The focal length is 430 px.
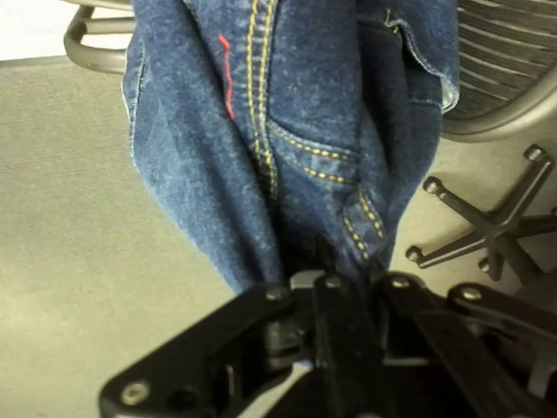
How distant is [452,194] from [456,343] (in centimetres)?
154.6

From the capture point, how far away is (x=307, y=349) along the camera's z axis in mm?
125

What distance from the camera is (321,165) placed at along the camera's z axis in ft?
0.57

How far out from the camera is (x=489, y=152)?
4.788 ft

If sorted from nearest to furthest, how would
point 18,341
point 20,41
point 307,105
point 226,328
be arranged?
point 226,328, point 307,105, point 20,41, point 18,341

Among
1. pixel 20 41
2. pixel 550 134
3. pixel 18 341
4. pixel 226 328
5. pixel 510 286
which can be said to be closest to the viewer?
pixel 226 328

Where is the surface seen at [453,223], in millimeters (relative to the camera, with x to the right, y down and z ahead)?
(656, 56, 1629)

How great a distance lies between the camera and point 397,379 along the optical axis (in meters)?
0.09

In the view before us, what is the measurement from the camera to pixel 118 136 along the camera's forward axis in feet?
4.30

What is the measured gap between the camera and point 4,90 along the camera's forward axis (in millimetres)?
1191

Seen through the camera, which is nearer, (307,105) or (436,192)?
(307,105)

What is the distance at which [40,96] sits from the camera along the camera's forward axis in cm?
121.0

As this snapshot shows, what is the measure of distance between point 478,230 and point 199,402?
1662 millimetres

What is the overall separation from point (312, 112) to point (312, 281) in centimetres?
7.0

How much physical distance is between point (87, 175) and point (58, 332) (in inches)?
34.38

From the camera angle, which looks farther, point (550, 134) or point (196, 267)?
point (196, 267)

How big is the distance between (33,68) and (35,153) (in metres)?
0.28

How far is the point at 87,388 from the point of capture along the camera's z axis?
2.12 metres

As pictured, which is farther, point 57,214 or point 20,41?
point 57,214

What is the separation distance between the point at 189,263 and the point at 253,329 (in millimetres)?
1604

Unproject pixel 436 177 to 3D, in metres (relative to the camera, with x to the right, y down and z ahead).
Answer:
(0.546, -0.108, 1.499)

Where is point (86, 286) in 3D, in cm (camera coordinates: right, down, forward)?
(-77.4, 31.2, 168.2)

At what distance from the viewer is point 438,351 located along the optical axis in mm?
91
